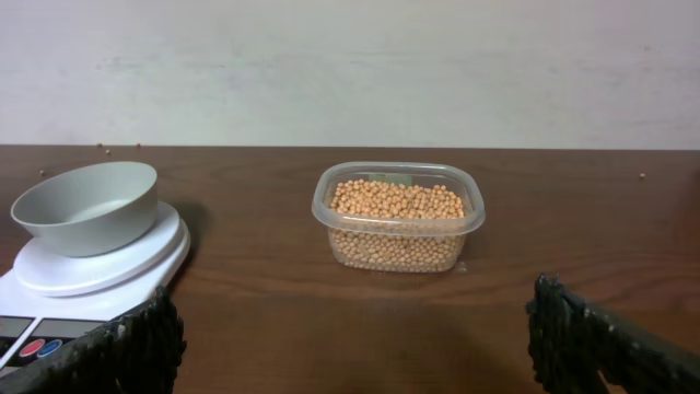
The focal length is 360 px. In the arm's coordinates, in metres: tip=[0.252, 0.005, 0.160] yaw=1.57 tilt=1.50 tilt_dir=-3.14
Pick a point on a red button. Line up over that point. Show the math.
Red button: pixel (30, 349)
Going straight down, the gripper lands: below the image
Gap right in the image ~ -0.244 m
Gap up in the image ~ 0.109 m
Image right, in the arm's axes = (cos(yaw), sin(yaw)) = (cos(1.57), sin(1.57)) = (0.001, 1.000)
Image up, in the arm's axes = (-sin(yaw), cos(yaw)) = (-1.000, 0.001)
Move = gap right * image right + gap up * image up = -0.244 * (0.001, 1.000) + 0.109 * (-1.000, 0.001) = (-0.109, -0.244) m
Target = tip + move = (0.252, 0.005) + (-0.109, -0.244) = (0.143, -0.239) m
Length of the move = sqrt((-0.109)**2 + (-0.244)**2) = 0.267 m
Already lined up (within 0.02 m)? 0.267 >= 0.02, so no
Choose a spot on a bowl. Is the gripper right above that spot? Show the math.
Bowl: pixel (67, 206)
Going straight down, the gripper lands: below the image
Gap right in the image ~ -0.298 m
Gap up in the image ~ 0.249 m
Image right, in the arm's axes = (cos(yaw), sin(yaw)) = (cos(1.57), sin(1.57)) = (0.001, 1.000)
Image up, in the arm's axes = (-sin(yaw), cos(yaw)) = (-1.000, 0.001)
Move = gap right * image right + gap up * image up = -0.298 * (0.001, 1.000) + 0.249 * (-1.000, 0.001) = (-0.249, -0.298) m
Target = tip + move = (0.252, 0.005) + (-0.249, -0.298) = (0.003, -0.293) m
Length of the move = sqrt((-0.249)**2 + (-0.298)**2) = 0.388 m
Lined up (within 0.02 m)? 0.388 >= 0.02, so no
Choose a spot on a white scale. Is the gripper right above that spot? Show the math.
White scale: pixel (73, 290)
Going straight down, the gripper lands: below the image
Gap right in the image ~ -0.234 m
Gap up in the image ~ 0.153 m
Image right, in the arm's axes = (cos(yaw), sin(yaw)) = (cos(1.57), sin(1.57)) = (0.001, 1.000)
Image up, in the arm's axes = (-sin(yaw), cos(yaw)) = (-1.000, 0.001)
Move = gap right * image right + gap up * image up = -0.234 * (0.001, 1.000) + 0.153 * (-1.000, 0.001) = (-0.153, -0.234) m
Target = tip + move = (0.252, 0.005) + (-0.153, -0.234) = (0.099, -0.229) m
Length of the move = sqrt((-0.153)**2 + (-0.234)**2) = 0.280 m
Lined up (within 0.02 m)? 0.280 >= 0.02, so no
